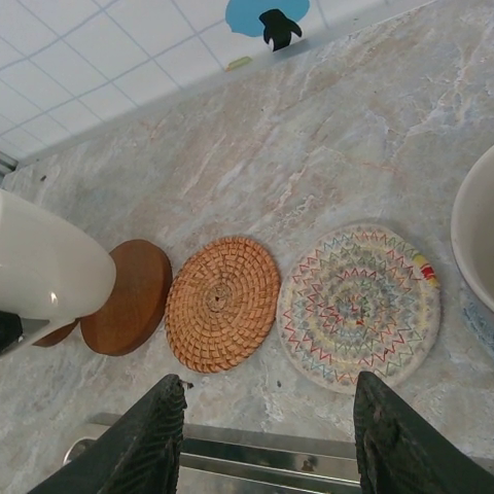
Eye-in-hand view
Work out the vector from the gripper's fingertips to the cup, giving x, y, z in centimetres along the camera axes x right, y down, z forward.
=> (-15.6, -2.5, 16.1)
